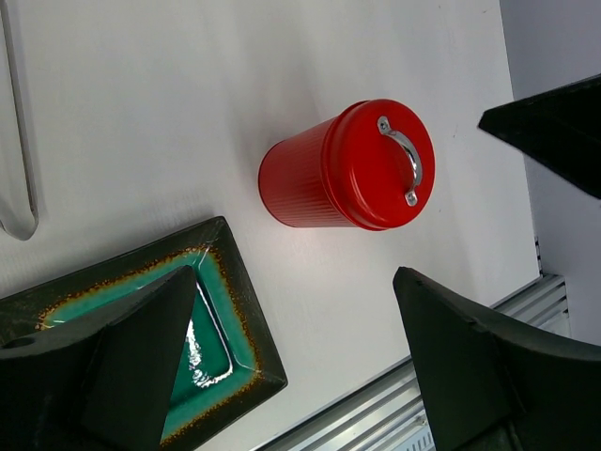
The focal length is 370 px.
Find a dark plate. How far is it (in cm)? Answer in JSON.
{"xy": [230, 370], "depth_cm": 38.7}
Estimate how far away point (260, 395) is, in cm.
39.4
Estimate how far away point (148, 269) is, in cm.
34.1
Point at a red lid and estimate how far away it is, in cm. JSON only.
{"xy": [368, 166], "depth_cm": 28.2}
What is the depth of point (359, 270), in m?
0.482
